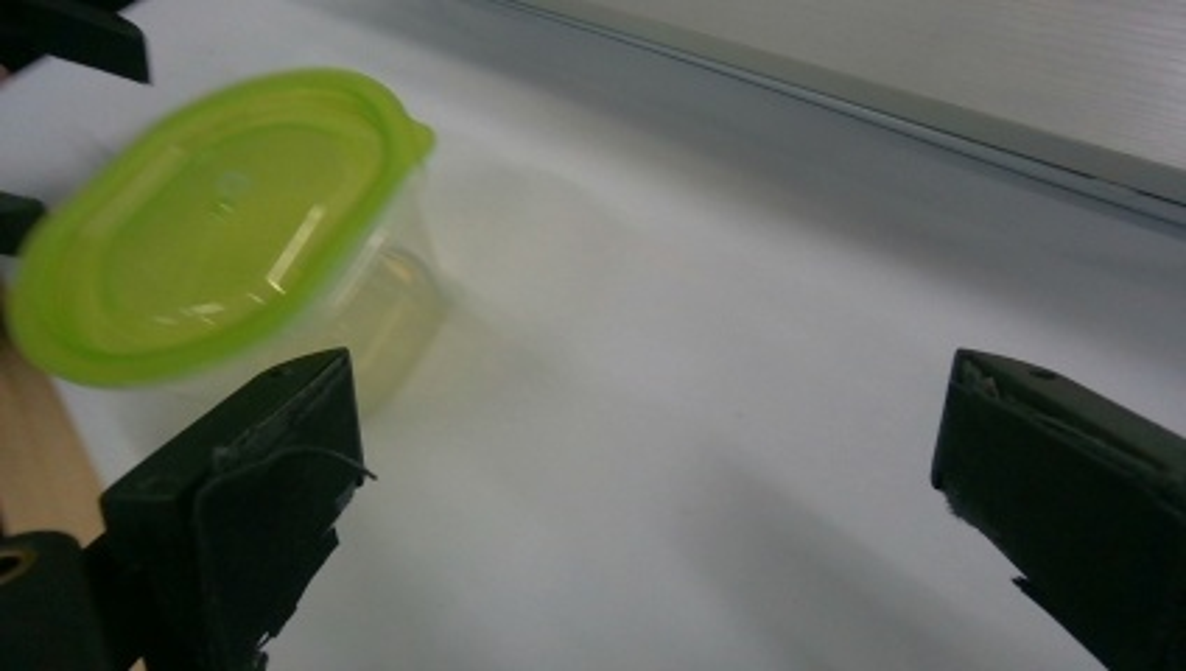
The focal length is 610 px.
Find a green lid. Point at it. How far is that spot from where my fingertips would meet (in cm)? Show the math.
Where the fingertips would meet: pixel (640, 370), depth ≈ 11.2 cm
Green lid: pixel (216, 230), depth ≈ 15.9 cm
Forward = object depth - fingertip depth = 15.9 - 11.2 = 4.7 cm
Right of the fingertips ≈ -10.7 cm
Down from the fingertips ≈ -3.4 cm
Straight-line distance = √(forward² + right² + down²) = √(4.7² + (-10.7)² + (-3.4)²) = 12.2 cm
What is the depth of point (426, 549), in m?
0.158
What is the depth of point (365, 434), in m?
0.181
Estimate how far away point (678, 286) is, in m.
0.184
